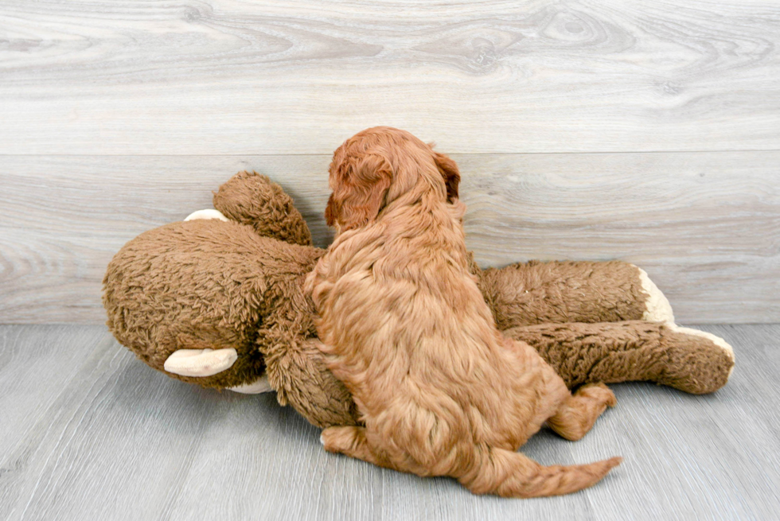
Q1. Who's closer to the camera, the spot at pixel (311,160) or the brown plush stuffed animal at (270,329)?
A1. The brown plush stuffed animal at (270,329) sits closer.

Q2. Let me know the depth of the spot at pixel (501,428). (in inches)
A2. Depth: 21.5 in.

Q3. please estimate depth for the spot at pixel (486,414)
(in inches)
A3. Roughly 21.4 in from the viewpoint.

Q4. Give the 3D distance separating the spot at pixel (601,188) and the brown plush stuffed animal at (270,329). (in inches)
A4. Close to 14.0 in.

